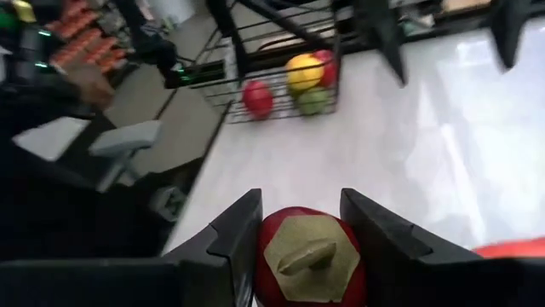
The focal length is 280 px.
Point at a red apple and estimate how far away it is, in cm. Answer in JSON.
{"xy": [258, 98], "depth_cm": 53.0}
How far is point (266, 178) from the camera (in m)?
0.466
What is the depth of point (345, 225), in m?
0.089
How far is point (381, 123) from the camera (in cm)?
46.7
